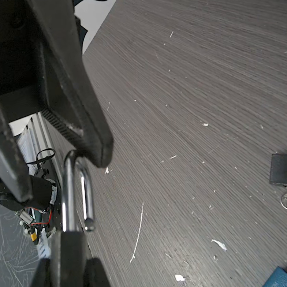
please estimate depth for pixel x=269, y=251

0.281m

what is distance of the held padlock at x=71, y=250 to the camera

0.075m

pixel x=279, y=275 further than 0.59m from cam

no

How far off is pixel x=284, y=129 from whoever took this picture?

0.306m

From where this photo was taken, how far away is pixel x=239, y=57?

0.360m

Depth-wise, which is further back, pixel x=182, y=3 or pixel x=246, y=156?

pixel x=182, y=3

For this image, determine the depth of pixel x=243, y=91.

0.343m

